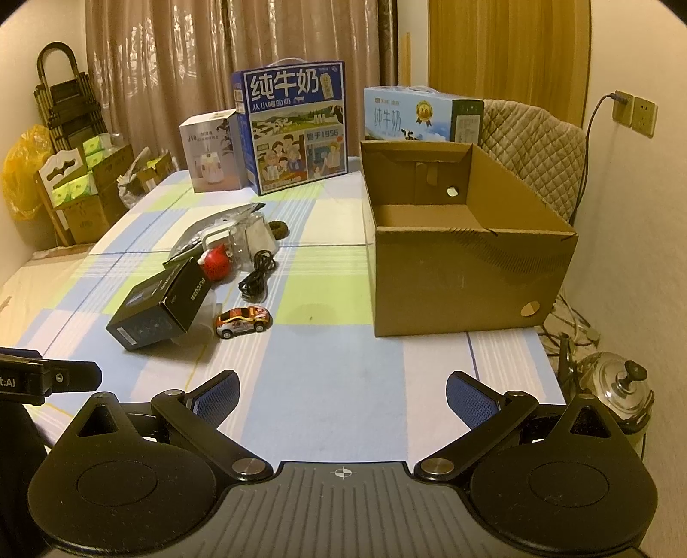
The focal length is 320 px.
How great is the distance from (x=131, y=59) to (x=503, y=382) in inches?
88.60

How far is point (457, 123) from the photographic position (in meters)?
0.56

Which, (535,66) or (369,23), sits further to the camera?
(369,23)

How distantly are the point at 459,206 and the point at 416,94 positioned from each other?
0.27m

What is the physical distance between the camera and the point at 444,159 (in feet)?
1.74

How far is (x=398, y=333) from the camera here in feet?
1.14

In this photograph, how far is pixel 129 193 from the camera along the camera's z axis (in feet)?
3.74

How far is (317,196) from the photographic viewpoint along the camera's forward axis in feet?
2.13

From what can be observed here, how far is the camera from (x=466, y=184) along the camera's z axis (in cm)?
56.5

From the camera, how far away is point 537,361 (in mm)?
307

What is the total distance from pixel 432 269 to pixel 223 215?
1.226 ft

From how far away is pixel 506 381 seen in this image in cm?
29.3

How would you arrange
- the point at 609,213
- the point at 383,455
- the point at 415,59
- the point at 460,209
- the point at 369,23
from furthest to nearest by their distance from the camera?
the point at 369,23
the point at 415,59
the point at 609,213
the point at 460,209
the point at 383,455

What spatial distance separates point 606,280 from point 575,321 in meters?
0.16

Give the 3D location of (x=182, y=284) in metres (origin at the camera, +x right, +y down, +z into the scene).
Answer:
(-0.168, -0.015, 0.310)

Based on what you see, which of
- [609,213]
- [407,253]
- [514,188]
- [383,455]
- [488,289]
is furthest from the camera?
[609,213]

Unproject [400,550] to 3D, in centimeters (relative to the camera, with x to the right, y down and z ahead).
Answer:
(0.9, 3.8, 3.7)

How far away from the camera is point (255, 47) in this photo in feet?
4.14

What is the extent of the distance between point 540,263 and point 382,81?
1.48 metres

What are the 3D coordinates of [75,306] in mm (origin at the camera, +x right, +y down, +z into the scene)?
(-465, 14, 419)

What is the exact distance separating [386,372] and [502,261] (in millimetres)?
158

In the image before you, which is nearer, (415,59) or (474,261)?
(474,261)

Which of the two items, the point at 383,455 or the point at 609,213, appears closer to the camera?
the point at 383,455
